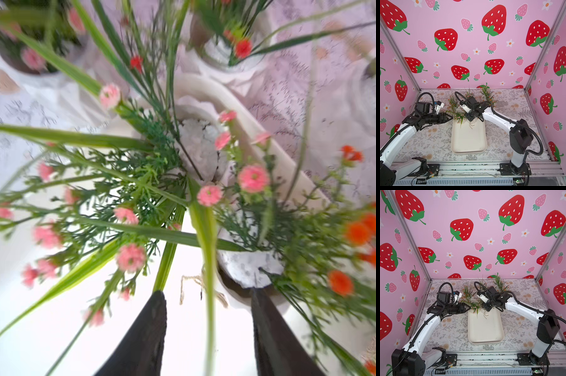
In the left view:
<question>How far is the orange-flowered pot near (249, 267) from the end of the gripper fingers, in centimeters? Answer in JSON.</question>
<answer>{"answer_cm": 7.5}</answer>
